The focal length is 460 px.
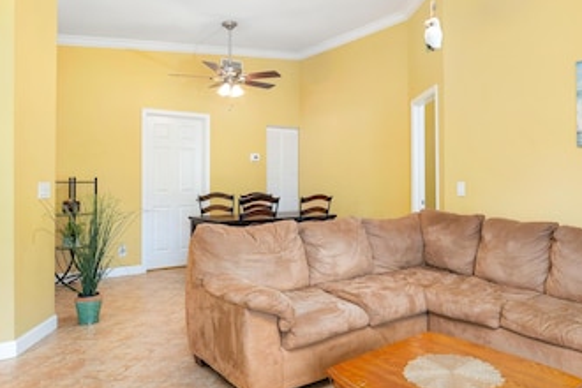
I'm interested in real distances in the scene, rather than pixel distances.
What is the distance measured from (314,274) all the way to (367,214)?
2.41m

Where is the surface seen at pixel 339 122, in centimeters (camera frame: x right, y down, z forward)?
(70, -97, 613)

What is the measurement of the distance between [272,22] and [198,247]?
3.34 m

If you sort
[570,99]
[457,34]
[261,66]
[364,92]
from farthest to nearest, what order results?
1. [261,66]
2. [364,92]
3. [457,34]
4. [570,99]

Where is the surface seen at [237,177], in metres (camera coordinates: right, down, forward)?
(-0.70, -0.25, 6.81)

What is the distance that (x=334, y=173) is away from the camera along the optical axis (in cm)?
629

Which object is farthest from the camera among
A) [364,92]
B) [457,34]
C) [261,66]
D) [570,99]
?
[261,66]

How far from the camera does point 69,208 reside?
17.7 ft

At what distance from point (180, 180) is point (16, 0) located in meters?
3.28

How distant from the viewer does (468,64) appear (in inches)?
148

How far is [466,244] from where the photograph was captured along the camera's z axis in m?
3.45

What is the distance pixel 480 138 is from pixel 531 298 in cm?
149

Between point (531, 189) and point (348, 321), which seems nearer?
point (348, 321)

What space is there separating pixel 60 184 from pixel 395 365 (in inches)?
205

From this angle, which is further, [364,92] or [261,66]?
[261,66]

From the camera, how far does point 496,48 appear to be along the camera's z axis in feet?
11.5

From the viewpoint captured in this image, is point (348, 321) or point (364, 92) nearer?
point (348, 321)

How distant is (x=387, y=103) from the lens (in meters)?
5.23

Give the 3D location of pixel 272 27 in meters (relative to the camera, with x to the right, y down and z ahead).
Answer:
(-0.18, -2.05, 5.66)

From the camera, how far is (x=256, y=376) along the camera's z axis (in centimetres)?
258

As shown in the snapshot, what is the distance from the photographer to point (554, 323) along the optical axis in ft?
7.75

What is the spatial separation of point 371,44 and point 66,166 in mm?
4001

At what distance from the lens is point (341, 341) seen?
280 centimetres
